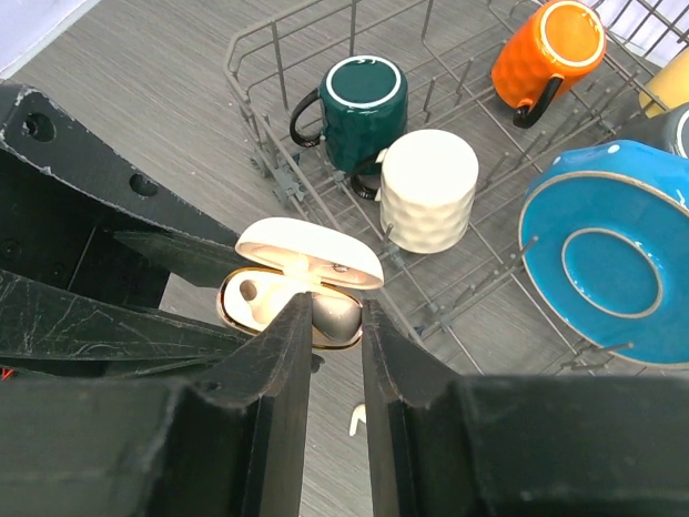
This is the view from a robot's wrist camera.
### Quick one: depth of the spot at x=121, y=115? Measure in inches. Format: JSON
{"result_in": 20.3}

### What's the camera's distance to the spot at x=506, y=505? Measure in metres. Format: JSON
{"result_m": 0.029}

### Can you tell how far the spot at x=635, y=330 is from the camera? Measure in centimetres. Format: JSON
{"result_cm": 33.8}

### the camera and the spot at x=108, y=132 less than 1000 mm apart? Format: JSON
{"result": true}

